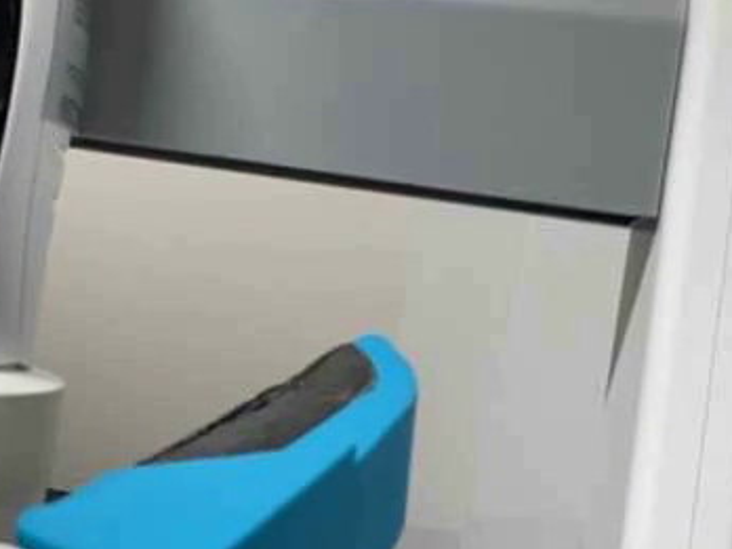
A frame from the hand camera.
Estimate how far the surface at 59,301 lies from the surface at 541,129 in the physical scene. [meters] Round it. 0.82
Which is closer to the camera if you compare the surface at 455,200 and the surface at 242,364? surface at 455,200
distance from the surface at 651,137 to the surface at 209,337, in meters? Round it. 0.77
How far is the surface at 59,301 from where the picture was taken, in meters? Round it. 0.92
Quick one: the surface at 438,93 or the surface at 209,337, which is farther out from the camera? surface at 209,337
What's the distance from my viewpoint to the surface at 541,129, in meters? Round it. 0.18
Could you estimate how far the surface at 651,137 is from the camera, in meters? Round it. 0.18
